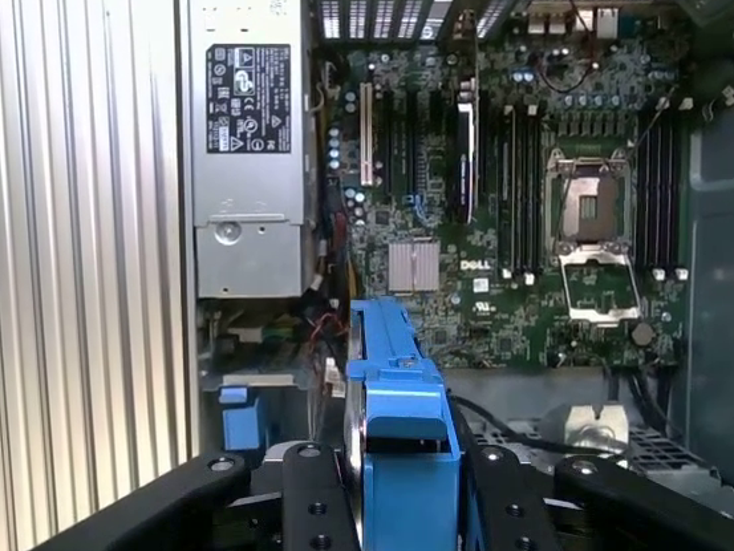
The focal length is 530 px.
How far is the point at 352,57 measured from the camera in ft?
1.469

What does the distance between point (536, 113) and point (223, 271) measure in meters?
0.300

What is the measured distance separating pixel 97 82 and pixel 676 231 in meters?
0.534

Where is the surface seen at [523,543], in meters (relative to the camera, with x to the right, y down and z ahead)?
(0.026, 0.044, 0.086)

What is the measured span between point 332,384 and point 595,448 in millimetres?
203

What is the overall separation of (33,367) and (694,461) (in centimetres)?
57.7

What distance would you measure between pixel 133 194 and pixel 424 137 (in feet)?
0.878

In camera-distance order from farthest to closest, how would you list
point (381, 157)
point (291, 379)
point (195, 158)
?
point (381, 157), point (291, 379), point (195, 158)

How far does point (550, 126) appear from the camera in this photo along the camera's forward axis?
1.503 feet

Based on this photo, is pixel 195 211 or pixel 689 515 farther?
pixel 195 211

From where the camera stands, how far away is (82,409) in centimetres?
48.1

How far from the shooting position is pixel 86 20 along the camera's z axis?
458 mm

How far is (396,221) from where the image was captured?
45.9 cm

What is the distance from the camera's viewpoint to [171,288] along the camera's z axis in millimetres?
480

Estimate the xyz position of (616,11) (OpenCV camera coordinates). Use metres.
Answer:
(0.202, -0.214, 0.425)

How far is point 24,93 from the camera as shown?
1.516ft

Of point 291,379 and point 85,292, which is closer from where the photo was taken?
point 291,379

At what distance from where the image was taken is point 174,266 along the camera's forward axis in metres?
0.478

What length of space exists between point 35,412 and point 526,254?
473 mm

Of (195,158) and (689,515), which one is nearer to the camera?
(689,515)

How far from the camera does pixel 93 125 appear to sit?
0.465 meters

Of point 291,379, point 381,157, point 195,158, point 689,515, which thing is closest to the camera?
point 689,515

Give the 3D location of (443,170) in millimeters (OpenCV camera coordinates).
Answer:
(67, -91, 458)
